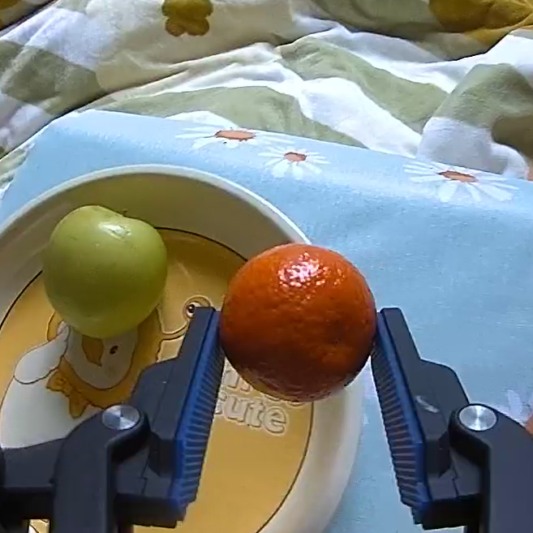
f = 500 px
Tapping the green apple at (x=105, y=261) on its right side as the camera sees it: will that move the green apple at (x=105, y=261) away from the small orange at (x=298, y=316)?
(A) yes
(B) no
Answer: (A)
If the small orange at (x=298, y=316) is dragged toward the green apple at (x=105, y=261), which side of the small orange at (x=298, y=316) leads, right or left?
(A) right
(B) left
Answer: (B)
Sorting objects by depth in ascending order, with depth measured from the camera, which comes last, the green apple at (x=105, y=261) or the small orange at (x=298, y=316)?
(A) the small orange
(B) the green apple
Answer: (B)
